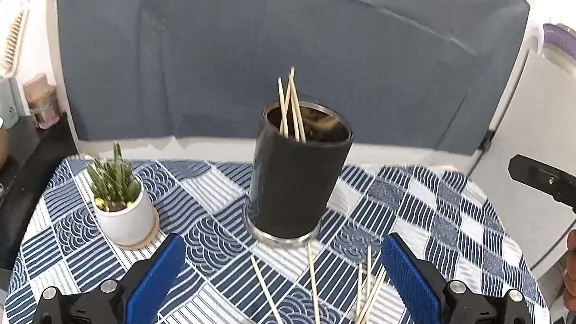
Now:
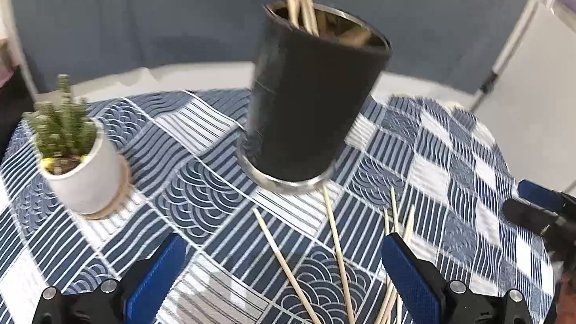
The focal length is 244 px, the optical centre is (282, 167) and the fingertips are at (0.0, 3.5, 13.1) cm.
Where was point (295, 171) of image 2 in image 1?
[284, 231]
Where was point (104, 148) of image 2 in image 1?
[143, 200]
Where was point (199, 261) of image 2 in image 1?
[206, 288]
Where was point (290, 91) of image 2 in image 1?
[276, 175]
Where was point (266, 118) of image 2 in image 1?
[261, 192]
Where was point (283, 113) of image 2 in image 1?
[273, 189]
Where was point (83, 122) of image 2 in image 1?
[131, 180]
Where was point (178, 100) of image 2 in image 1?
[200, 168]
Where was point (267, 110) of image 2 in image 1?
[261, 187]
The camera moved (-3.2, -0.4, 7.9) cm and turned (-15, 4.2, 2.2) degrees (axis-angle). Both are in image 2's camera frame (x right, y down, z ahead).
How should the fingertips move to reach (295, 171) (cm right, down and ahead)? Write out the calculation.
In image 1: (284, 231)
Lens distortion: small
Without the rotation = (284, 231) rotated by (15, -4.2, -2.2) degrees = (267, 166)
Parallax in x = 267 - 295 = -28 px
Pixels from centre = 267 - 282 = -15 px
Depth = (focal length · move right - pixels from centre · move ahead) / parallax = (244 · (-3.2) - (-15) · 7.9) / (-28) = (-780.8 - (-118.5)) / (-28) = -662.3 / (-28) = 23.7 cm
Right of the camera = (x - centre x) · depth / focal length = (295 - 282) · 23.7 / 244 = 1.3 cm
Down from the camera = (y - centre y) · depth / focal length = (171 - 167) · 23.7 / 244 = 0.4 cm
Offset = (right, down, depth) - fingertips = (1.3, 0.4, 23.7) - (0.0, 3.5, 13.1) = (1.3, -3.1, 10.6) cm
Would closing now pinch that exact spot? no
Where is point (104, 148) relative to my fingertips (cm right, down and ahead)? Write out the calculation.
In image 1: (143, 200)
Lens distortion: too large to triangulate
Estimated depth ≈ 16.4 cm
Right of the camera ≈ -14.9 cm
Down from the camera ≈ -1.6 cm
Offset = (right, down, depth) - fingertips = (-14.9, -1.6, 16.4) - (0.0, 3.5, 13.1) = (-14.9, -5.1, 3.3) cm
Would closing now pinch that exact spot? no
